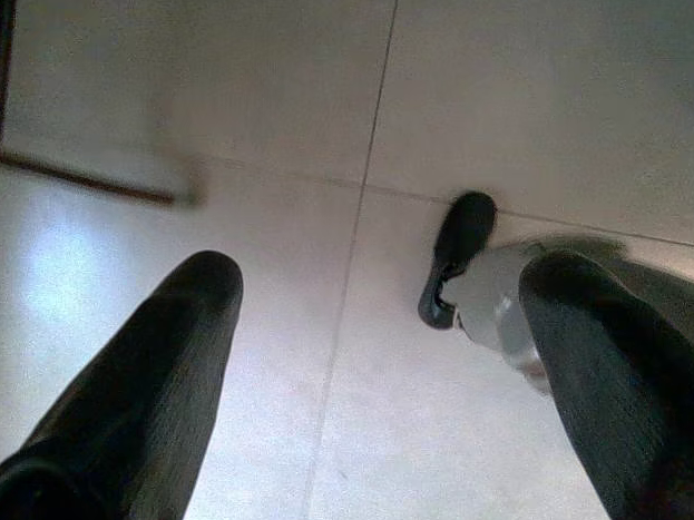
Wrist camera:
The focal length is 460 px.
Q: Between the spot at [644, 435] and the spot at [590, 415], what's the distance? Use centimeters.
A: roughly 1.3 cm
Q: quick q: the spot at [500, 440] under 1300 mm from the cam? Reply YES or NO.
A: YES
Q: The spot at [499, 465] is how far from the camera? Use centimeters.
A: Its depth is about 64.8 cm.
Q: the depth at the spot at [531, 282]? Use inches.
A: 4.0 in.
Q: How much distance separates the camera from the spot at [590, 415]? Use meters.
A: Depth: 0.076 m.
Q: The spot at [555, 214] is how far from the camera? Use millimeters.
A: Close to 590 mm.
